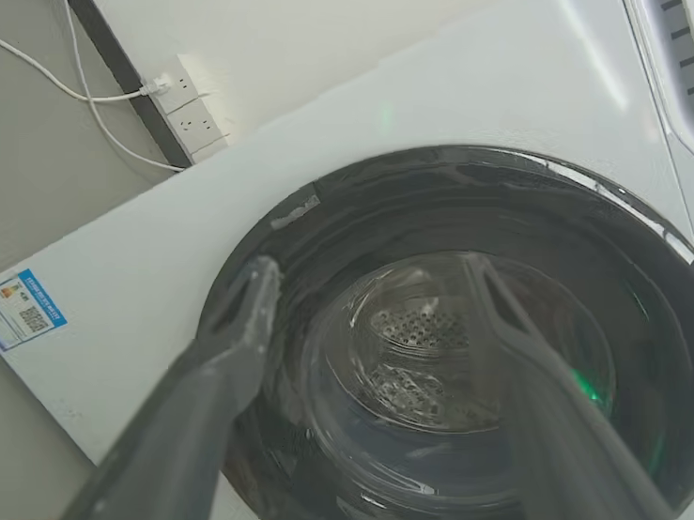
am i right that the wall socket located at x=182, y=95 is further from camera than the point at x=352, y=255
yes
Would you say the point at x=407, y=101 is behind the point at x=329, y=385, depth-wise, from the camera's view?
no
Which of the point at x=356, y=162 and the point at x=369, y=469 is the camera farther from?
the point at x=369, y=469
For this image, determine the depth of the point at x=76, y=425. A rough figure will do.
0.59 m
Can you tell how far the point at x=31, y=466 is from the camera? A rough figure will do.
0.57 m
